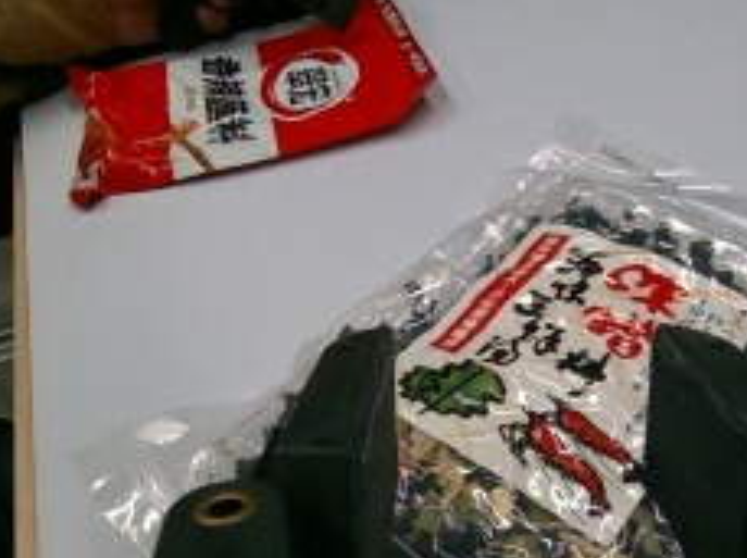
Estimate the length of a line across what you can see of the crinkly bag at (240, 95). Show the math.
Actual size ~ 20.4 cm
Edges: (83, 140), (420, 46)
Size in pixels = sqrt((420 - 83)**2 + (140 - 46)**2) = 350 px
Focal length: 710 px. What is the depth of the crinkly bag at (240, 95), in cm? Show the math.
Depth = focal length * actual size / size in pixels = 710 * 20.4 / 350 = 41.4 cm
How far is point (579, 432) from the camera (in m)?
0.22
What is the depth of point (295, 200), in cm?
36.9
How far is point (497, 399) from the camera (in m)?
0.23
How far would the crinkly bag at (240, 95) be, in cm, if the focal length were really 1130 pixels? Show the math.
Depth = focal length * actual size / size in pixels = 1130 * 20.4 / 350 = 65.9 cm
